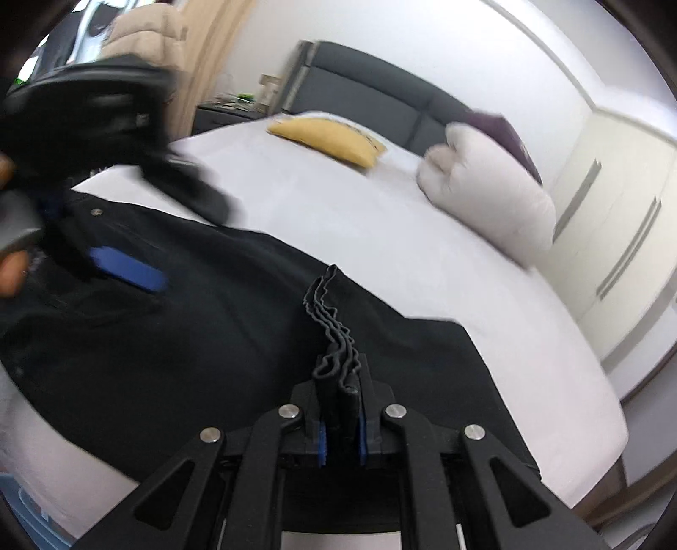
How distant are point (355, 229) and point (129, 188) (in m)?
0.371

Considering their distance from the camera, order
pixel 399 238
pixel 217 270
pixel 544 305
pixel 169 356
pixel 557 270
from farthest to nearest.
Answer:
1. pixel 557 270
2. pixel 544 305
3. pixel 399 238
4. pixel 217 270
5. pixel 169 356

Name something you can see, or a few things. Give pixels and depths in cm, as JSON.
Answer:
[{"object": "white bed", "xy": [381, 228], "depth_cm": 48.7}, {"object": "dark headboard", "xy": [372, 97], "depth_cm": 131.8}]

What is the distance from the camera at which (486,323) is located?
393mm

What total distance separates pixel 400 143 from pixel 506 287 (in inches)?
51.84

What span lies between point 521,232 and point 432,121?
3.446ft

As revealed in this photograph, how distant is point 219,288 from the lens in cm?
21.1

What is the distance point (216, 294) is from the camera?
20.5 centimetres

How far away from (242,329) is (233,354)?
24 millimetres

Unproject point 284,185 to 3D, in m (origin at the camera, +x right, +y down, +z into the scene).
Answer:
(-0.100, -0.201, 0.460)

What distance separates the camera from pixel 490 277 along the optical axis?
58.5 cm

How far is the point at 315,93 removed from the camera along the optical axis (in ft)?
4.300

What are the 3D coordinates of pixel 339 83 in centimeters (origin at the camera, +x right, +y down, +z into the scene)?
(1.2, -131.2, 126.6)

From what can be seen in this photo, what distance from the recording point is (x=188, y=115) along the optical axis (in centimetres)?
114.6

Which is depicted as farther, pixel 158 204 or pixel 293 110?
pixel 293 110

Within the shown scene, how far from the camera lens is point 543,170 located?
57.71 inches

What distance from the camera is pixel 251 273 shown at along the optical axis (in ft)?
0.757

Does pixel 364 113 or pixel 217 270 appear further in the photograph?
pixel 364 113
